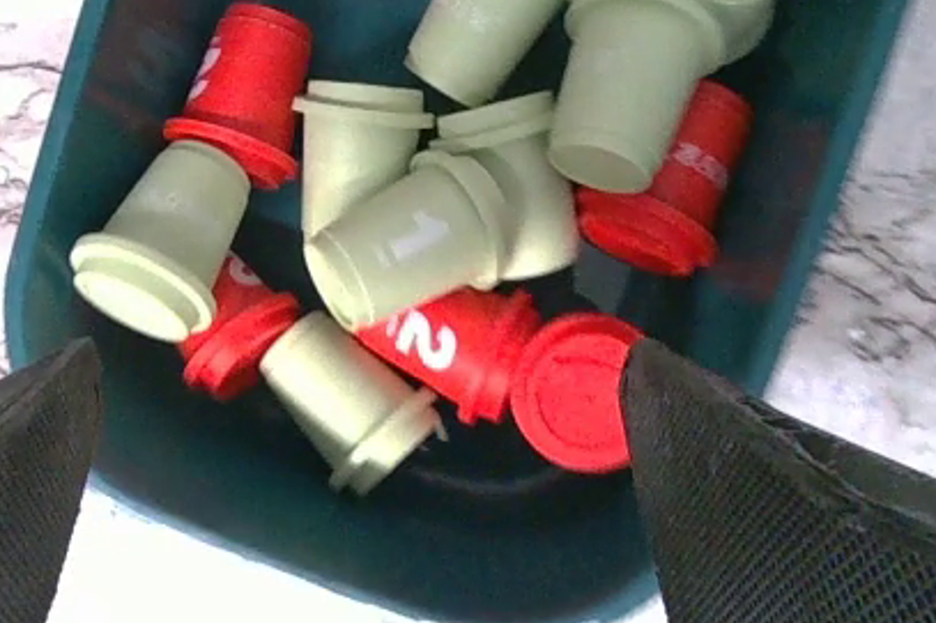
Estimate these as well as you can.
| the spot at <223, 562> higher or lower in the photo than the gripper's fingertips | lower |
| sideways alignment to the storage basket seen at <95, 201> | 6.2 cm to the left |
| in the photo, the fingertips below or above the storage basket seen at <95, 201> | below |
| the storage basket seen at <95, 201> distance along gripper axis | 7.1 cm |
